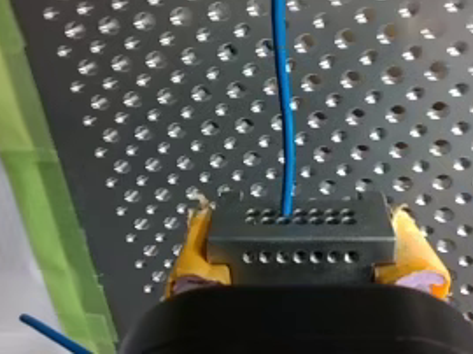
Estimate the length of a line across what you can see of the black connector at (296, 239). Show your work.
Real size ≈ 4.0 cm
Opposite edges: (207, 241), (393, 237)
Size in pixels = √((393 − 207)² + (241 − 237)²) = 186 px
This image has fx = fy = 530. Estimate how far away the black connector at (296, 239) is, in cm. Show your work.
Depth = focal length × real size / size in pixels = 530 × 4.0 / 186 = 11.4 cm
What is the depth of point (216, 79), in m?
0.275
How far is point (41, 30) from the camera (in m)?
0.281
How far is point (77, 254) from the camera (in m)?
0.351
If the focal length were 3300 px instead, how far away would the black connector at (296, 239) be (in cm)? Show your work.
Depth = focal length × real size / size in pixels = 3300 × 4.0 / 186 = 71.0 cm
